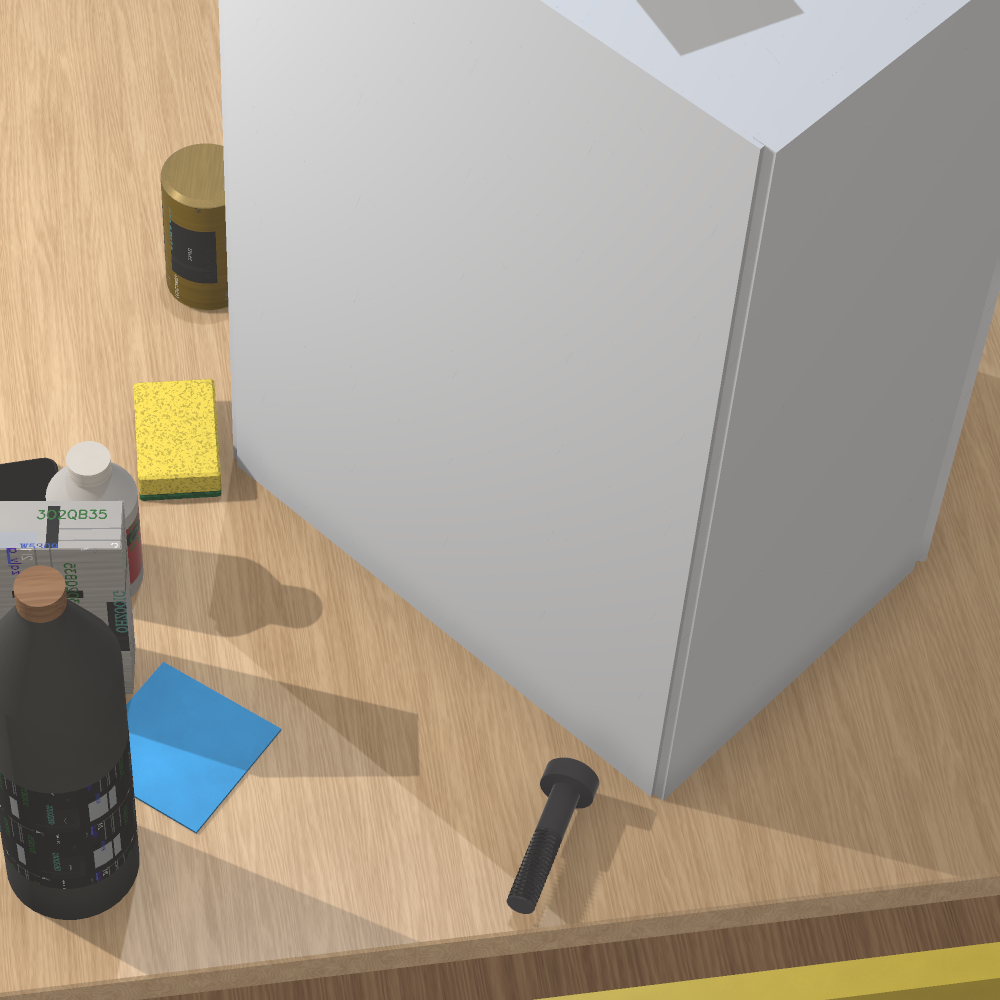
1. depth from camera for the sponge at <177, 440>
(in metres)
2.17 metres
2. Is the tile at <190, 745> farther from the camera than pixel <709, 301>, or is it the other way around?
The tile at <190, 745>
3. distance camera the bolt at <563, 798>
(in metres)
1.99 metres
4. How far is the can at <195, 226> from me, looking through this camera in metres?
2.20 metres
5. Does the camera see pixel <847, 396> at a greater distance than pixel <183, 265>? Return a boolean.
False
6. Pixel <472, 38> vs pixel <912, 627>, which is nearer the lens?
Pixel <472, 38>
